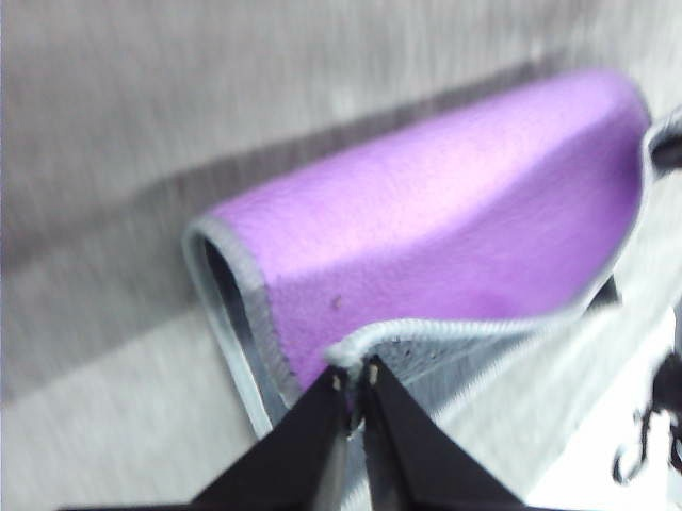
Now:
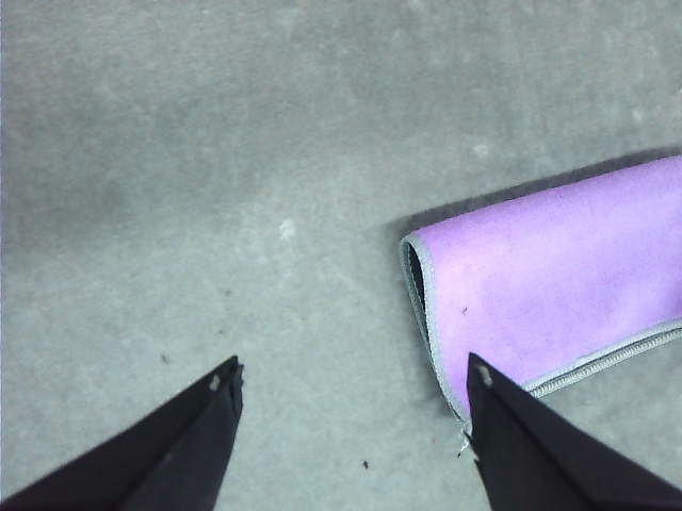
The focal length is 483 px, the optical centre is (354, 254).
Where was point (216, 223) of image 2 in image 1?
out of view
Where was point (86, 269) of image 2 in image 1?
out of view
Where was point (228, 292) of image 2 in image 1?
out of view
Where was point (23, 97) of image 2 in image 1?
out of view
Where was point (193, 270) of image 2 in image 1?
out of view
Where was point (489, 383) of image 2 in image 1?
on the gripper
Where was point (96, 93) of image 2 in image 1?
out of view
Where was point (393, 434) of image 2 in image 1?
out of view
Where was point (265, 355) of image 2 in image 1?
out of view
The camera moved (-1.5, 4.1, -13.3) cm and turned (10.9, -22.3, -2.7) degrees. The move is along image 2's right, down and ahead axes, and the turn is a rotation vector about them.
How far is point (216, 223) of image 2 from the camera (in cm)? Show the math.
In image 1: out of view, so can't triangulate
Depth by eye: about 24.3 cm
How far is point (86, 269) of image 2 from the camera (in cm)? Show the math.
In image 1: out of view, so can't triangulate
Depth by eye: about 22.4 cm
